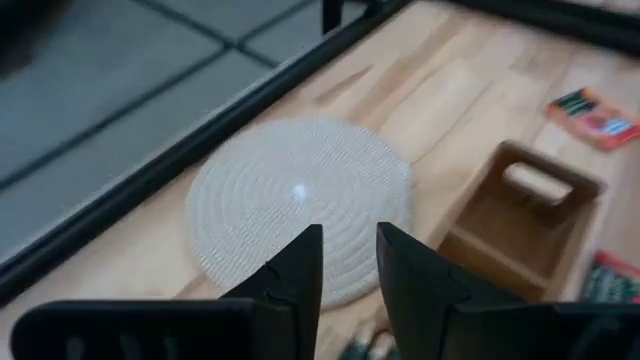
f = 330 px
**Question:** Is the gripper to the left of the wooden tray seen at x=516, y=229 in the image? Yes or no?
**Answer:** Yes.

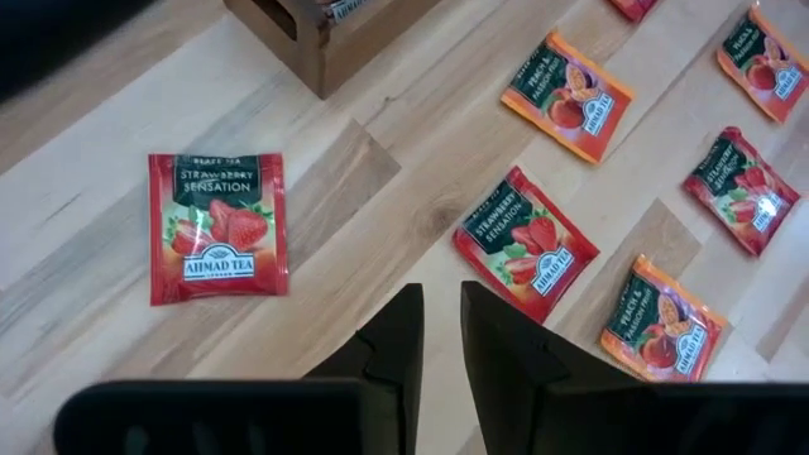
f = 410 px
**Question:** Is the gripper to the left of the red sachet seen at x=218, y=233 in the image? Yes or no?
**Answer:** No.

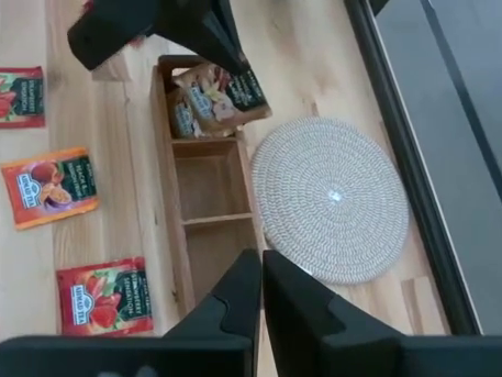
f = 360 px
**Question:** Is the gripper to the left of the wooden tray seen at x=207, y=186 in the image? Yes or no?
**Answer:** No.

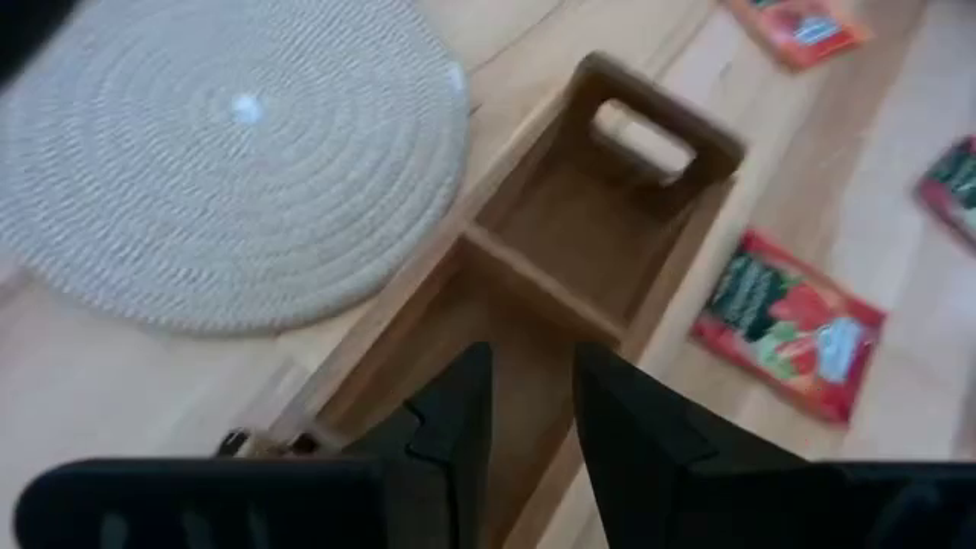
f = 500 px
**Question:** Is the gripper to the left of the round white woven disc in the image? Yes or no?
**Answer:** No.

